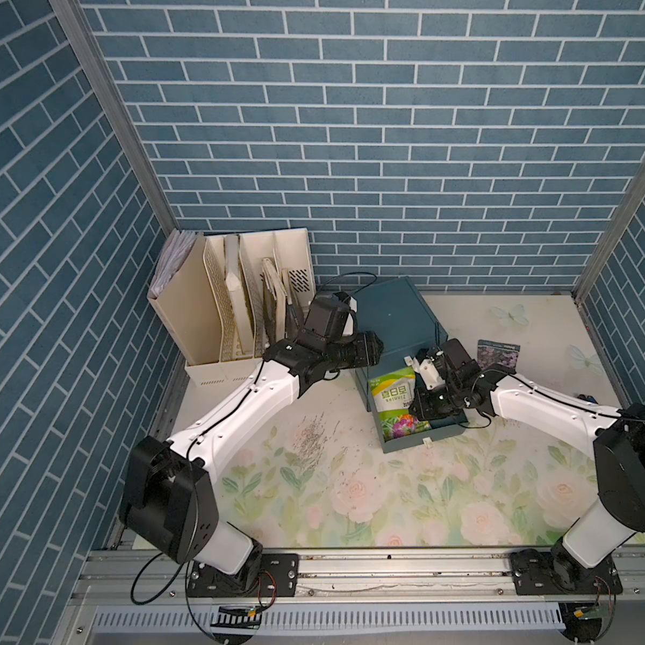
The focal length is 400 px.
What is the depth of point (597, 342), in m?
1.191
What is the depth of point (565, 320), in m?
1.185
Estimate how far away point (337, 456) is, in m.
0.909
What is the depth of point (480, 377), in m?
0.664
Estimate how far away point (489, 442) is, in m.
0.932
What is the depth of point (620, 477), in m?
0.457
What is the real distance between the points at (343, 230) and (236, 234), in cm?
28.2
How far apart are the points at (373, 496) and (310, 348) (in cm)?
40.5
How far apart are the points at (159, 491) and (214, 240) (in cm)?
68.3
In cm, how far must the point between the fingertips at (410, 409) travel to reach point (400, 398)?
3.4
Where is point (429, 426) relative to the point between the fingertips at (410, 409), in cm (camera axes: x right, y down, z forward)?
3.9, 2.9, -3.3
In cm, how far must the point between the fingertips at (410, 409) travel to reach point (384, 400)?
6.3
